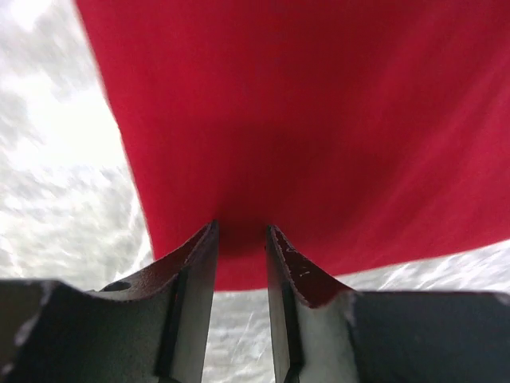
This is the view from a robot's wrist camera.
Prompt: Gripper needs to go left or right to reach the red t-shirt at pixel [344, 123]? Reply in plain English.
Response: In this image, the red t-shirt at pixel [344, 123] sits on the gripper's right.

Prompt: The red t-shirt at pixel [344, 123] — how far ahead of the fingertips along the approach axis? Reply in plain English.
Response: In the gripper's forward direction, the gap from the tips to the red t-shirt at pixel [344, 123] measures 53 millimetres.

